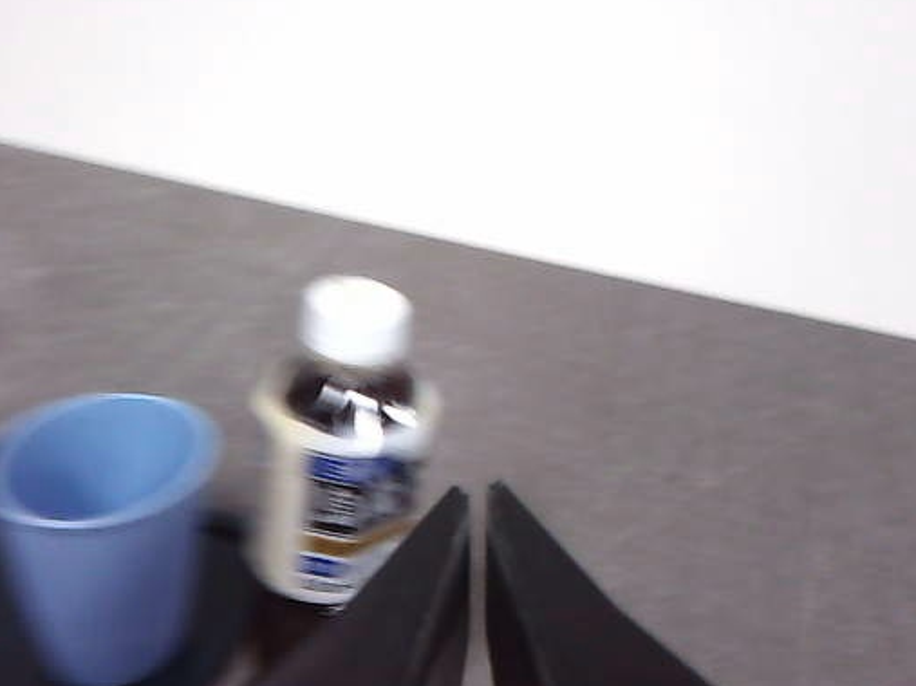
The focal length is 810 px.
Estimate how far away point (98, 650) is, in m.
0.34
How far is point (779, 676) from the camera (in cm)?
41.2
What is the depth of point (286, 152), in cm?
79.5
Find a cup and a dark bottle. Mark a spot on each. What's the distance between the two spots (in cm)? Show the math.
Cup: pixel (98, 528), depth ~ 29.6 cm
Dark bottle: pixel (349, 439), depth ~ 26.4 cm
Difference across the image ~ 10.2 cm
Depth difference = 29.6 - 26.4 = 3.2 cm
Total distance = sqrt(difference across the image**2 + depth difference**2) = sqrt(10.2**2 + 3.2**2) = 10.7 cm
